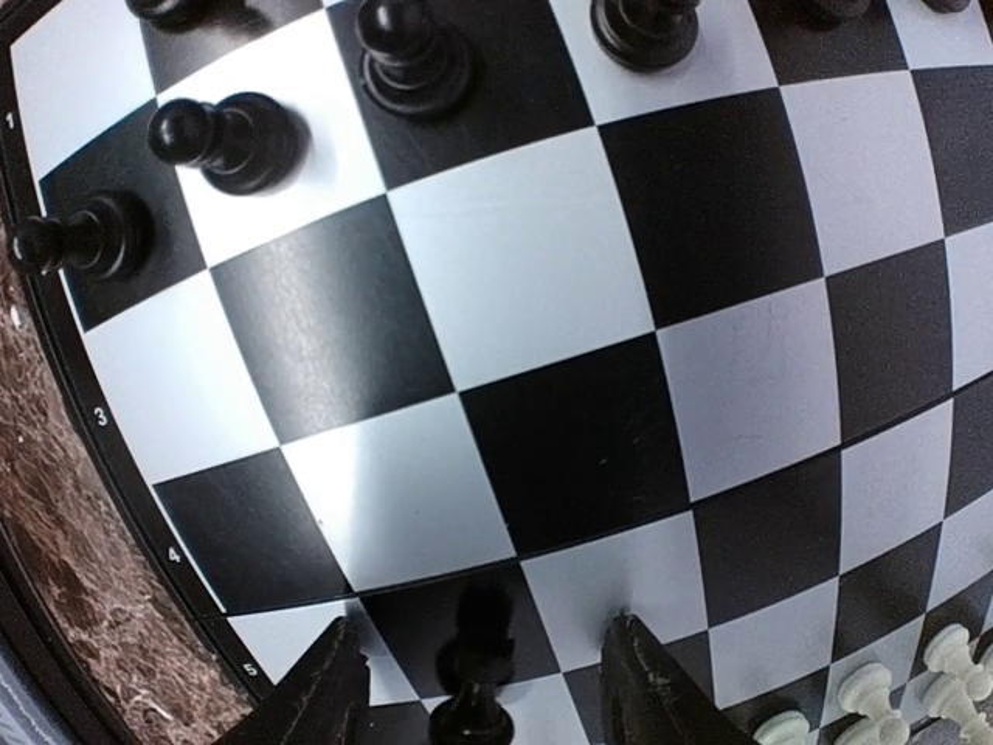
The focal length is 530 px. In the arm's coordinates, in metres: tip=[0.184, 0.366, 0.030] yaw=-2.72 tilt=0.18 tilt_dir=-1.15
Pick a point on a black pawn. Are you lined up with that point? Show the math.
Black pawn: pixel (470, 717)
Going straight down, the gripper lands at: (484, 640)
Error right in the picture ~ -0.002 m
Error up in the picture ~ -0.012 m
Picture right, in the arm's axes = (cos(yaw), sin(yaw)) = (cos(-2.72), sin(-2.72)) = (-0.912, -0.409)
Picture up, in the arm's axes = (-sin(yaw), cos(yaw)) = (0.409, -0.912)
Move = error right * picture right + error up * picture up = -0.002 * (-0.912, -0.409) + (-0.012) * (0.409, -0.912) = (-0.003, 0.012) m
New position = tip + move = (0.184, 0.366) + (-0.003, 0.012) = (0.181, 0.378) m
Distance to move = sqrt((-0.003)**2 + 0.012**2) = 0.012 m
Lined up (within 0.02 m)? 0.012 < 0.02, so yes
